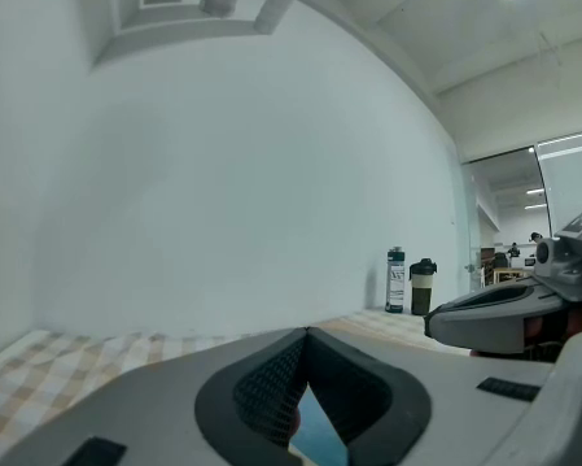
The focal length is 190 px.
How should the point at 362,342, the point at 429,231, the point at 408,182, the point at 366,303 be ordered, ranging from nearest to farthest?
the point at 362,342 → the point at 366,303 → the point at 408,182 → the point at 429,231

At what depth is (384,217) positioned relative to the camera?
85.1 centimetres

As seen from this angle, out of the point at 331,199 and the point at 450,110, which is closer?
the point at 331,199

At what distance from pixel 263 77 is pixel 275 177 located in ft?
1.271

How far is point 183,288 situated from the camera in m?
0.438

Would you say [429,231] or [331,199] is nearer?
[331,199]

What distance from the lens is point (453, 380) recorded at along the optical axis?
0.043 meters

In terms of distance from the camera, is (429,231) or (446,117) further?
(446,117)

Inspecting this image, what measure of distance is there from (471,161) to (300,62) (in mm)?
2547

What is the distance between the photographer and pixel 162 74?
0.421 m

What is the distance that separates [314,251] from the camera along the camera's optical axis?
0.636m

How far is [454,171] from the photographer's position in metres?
1.639

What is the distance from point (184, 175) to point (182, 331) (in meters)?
0.384

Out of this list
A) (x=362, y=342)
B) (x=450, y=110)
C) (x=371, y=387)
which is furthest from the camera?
(x=450, y=110)

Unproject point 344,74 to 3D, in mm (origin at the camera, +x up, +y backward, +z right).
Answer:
(822, -816, 261)

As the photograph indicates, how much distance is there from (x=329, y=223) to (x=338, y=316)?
33.7 centimetres

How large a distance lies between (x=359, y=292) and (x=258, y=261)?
1.439ft

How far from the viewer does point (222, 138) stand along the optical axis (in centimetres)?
50.8

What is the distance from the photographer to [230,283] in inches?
19.50

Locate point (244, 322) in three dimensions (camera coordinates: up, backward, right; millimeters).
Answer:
(-242, -502, -128)

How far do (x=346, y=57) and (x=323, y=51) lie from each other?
19.7 centimetres

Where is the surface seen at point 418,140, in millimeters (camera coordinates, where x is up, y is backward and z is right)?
(679, -1178, 924)

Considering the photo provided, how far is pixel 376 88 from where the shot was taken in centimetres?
96.3
